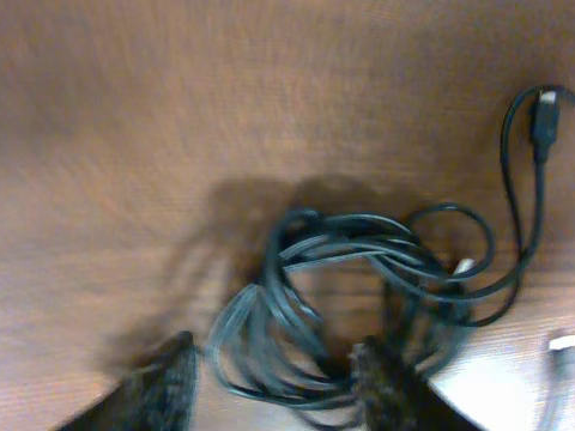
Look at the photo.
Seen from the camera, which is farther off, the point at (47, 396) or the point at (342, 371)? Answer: From the camera's viewpoint, the farther of the point at (47, 396) and the point at (342, 371) is the point at (342, 371).
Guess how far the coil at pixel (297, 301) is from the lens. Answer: In this image, the depth of the coil at pixel (297, 301) is roughly 17.4 centimeters.
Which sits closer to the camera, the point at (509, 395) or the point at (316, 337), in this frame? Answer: Of the two, the point at (509, 395) and the point at (316, 337), the one nearest the camera is the point at (316, 337).
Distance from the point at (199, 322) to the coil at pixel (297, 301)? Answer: The straight-line distance between the coil at pixel (297, 301) and the point at (199, 322) is 4.4 centimeters.
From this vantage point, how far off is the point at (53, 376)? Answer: The point at (53, 376) is at a depth of 15.3 centimeters.
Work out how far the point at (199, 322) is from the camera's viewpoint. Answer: The point at (199, 322) appears at a camera distance of 16.9 centimeters.
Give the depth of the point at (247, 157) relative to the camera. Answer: The distance between the lens and the point at (247, 157) is 16.6 centimeters.
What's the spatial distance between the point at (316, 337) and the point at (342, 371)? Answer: The distance from the point at (316, 337) to the point at (342, 371) is 2.5 centimeters.
